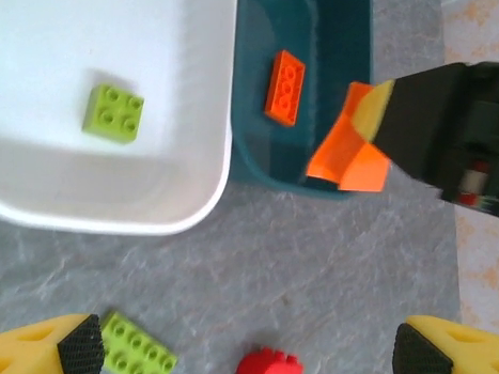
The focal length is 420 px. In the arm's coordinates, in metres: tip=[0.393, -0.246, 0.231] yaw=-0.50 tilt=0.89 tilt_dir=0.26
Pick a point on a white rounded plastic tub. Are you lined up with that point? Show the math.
White rounded plastic tub: at (44, 8)
Going straight down, the gripper lands at: (16, 268)
Gap right in the image ≈ 0.007 m
Gap up in the image ≈ 0.169 m
Image right, in the arm's axes = (cos(yaw), sin(yaw)) = (cos(-0.50), sin(-0.50)) = (0.878, -0.479)
Image up, in the arm's axes = (-sin(yaw), cos(yaw)) = (0.479, 0.878)
Move = gap right × image right + gap up × image up = 0.007 × (0.878, -0.479) + 0.169 × (0.479, 0.878) = (0.087, 0.145) m
Target = tip + move = (0.393, -0.246) + (0.087, 0.145) = (0.480, -0.101) m
Length of the move = √(0.087² + 0.145²) = 0.169 m
Lined up (within 0.02 m)? 0.169 ≥ 0.02, so no
